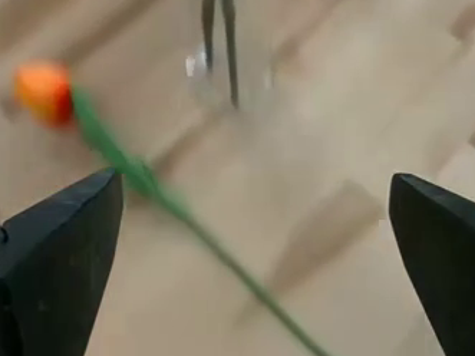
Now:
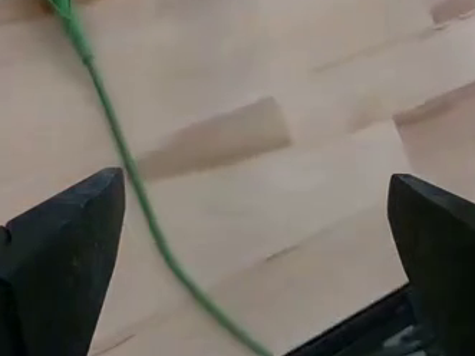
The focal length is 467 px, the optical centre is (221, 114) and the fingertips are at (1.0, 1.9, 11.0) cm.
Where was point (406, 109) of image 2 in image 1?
out of view
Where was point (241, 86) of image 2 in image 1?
[316, 180]
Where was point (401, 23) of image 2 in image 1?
[430, 58]
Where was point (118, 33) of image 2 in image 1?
[204, 190]
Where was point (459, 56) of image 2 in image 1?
out of view
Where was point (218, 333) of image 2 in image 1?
out of view
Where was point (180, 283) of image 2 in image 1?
out of view
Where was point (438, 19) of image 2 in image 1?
[462, 34]
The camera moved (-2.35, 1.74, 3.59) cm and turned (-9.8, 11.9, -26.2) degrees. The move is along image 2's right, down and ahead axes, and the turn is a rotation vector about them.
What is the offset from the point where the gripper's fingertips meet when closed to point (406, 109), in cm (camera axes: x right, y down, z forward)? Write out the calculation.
Same point in image 1: out of view, so can't triangulate
Depth by eye ≈ 29.0 cm
Right of the camera = (x − centre x) × depth ÷ focal length = (406 − 221) × 29.0 ÷ 467 = 11.5 cm
Down from the camera = (y − centre y) × depth ÷ focal length = (109 − 114) × 29.0 ÷ 467 = -0.3 cm
From the fingertips = (right, down, depth) − fingertips = (11.5, -0.3, 29.0) − (1.0, 1.9, 11.0) = (10.5, -2.2, 18.0) cm
Between the fingers? no
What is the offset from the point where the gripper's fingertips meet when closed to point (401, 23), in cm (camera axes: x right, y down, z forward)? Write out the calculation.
Same point in image 1: (430, 58)
Lens distortion: small
Without the rotation = (430, 58) rotated by (9.8, -11.9, 26.2) degrees = (348, 57)
Shift in x = 348 − 401 = -53 px
Pixels from centre = 348 − 221 = 127 px
Depth = (focal length × move right − pixels from centre × move ahead) ÷ shift = (467 × (-2.35) − 127 × 3.59) ÷ (-53) = (-1097.45 − 455.93) ÷ (-53) = -1553.38 ÷ (-53) = 29.3 cm
Right of the camera = (x − centre x) × depth ÷ focal length = (401 − 221) × 29.3 ÷ 467 = 11.3 cm
Down from the camera = (y − centre y) × depth ÷ focal length = (23 − 114) × 29.3 ÷ 467 = -5.7 cm
From the fingertips = (right, down, depth) − fingertips = (11.3, -5.7, 29.3) − (1.0, 1.9, 11.0) = (10.3, -7.6, 18.3) cm
Between the fingers? no
